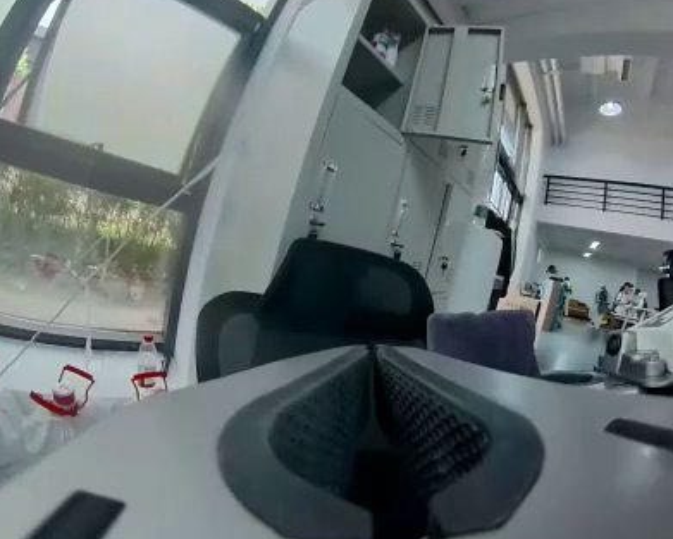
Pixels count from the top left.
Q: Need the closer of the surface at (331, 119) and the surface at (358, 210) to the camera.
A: the surface at (331, 119)
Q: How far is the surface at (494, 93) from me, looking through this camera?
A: about 54.2 cm
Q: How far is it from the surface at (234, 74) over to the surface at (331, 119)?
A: about 79.5 cm
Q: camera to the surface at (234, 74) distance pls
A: about 92.4 cm
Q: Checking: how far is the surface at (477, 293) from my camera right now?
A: about 137.1 cm
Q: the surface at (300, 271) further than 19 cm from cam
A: yes
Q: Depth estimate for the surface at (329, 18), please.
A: about 52.8 cm
